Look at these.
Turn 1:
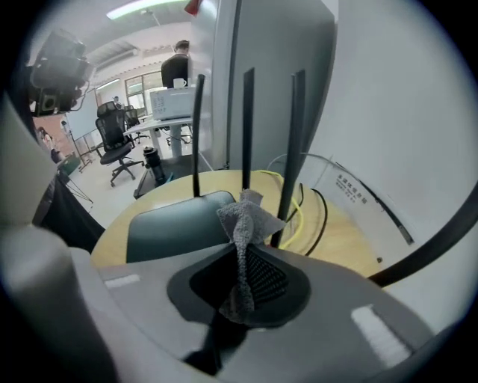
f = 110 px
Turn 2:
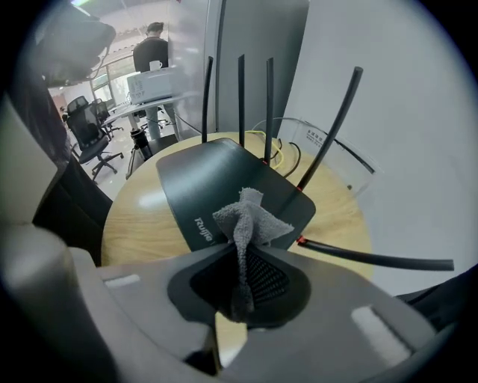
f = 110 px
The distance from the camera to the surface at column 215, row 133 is 367 mm.
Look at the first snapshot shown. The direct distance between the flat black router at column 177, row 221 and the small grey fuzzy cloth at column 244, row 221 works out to 103 mm.
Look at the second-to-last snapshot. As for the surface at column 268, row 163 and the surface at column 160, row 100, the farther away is the surface at column 160, row 100.
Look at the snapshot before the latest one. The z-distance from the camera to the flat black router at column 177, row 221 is 144 mm.
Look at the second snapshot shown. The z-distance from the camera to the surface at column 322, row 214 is 198 mm.
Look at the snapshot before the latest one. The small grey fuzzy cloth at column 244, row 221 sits 102 mm from the camera.
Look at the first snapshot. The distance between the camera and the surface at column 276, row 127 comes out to 380 mm.
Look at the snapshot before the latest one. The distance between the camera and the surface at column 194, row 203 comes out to 169 mm.
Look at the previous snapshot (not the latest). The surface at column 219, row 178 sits 298 mm from the camera.
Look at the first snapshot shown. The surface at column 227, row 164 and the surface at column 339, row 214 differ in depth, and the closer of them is the surface at column 339, row 214.
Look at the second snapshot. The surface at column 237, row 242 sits 101 mm from the camera.
